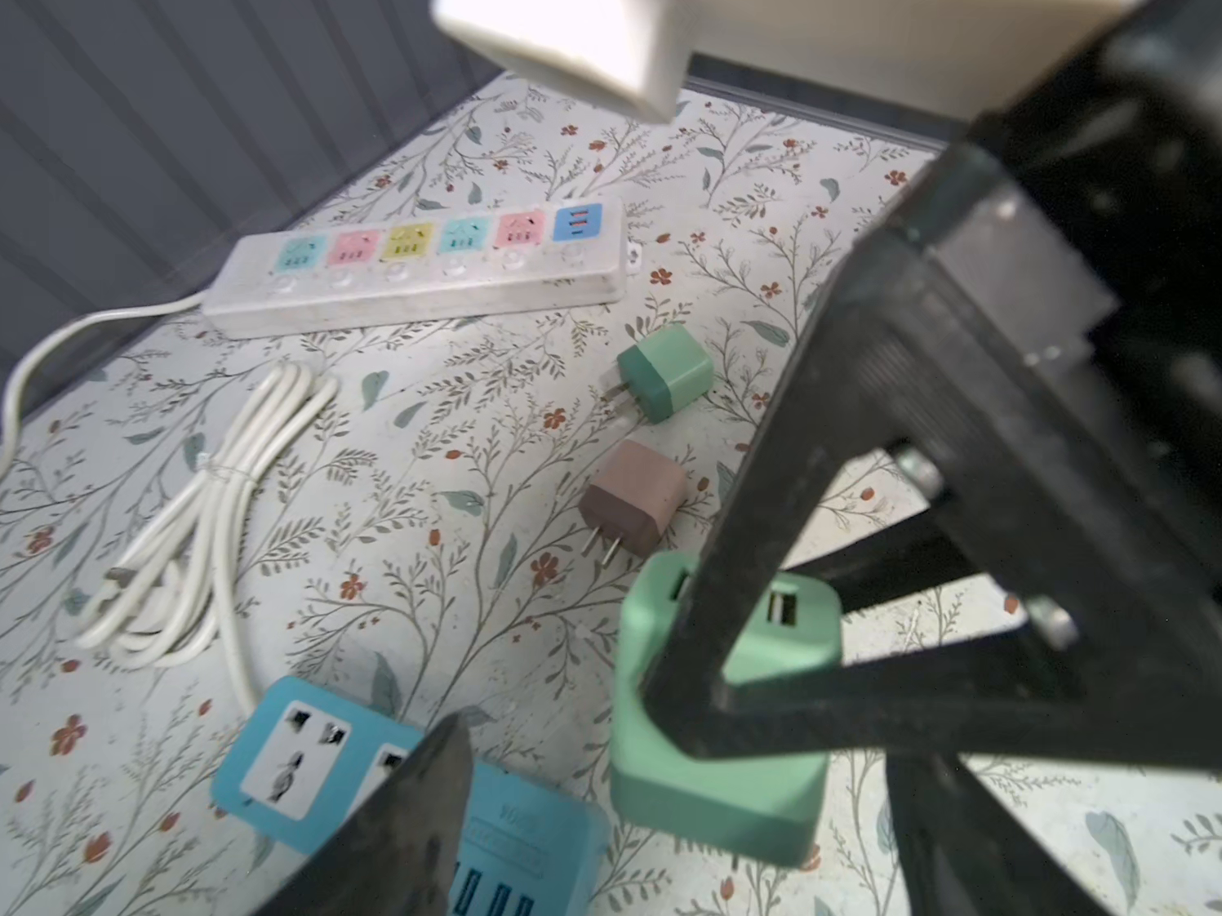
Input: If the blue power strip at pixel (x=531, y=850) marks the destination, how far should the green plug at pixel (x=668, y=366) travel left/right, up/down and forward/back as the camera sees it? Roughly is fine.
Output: left 48 mm; down 178 mm; back 116 mm
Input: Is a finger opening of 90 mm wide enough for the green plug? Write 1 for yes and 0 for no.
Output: 1
